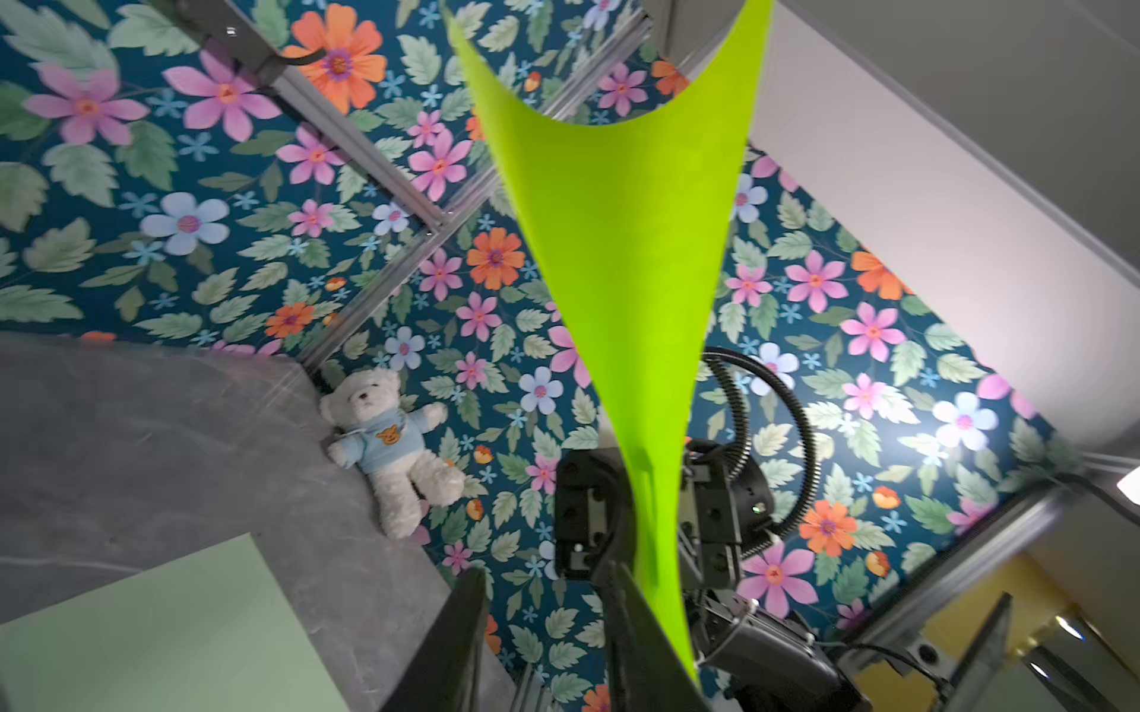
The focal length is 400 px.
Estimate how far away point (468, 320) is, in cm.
83.0
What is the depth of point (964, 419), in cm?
65.8
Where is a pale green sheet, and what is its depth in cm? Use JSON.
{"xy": [184, 639], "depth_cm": 38.2}
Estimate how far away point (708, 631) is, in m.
0.326
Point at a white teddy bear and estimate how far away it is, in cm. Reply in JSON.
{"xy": [382, 441], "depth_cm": 74.2}
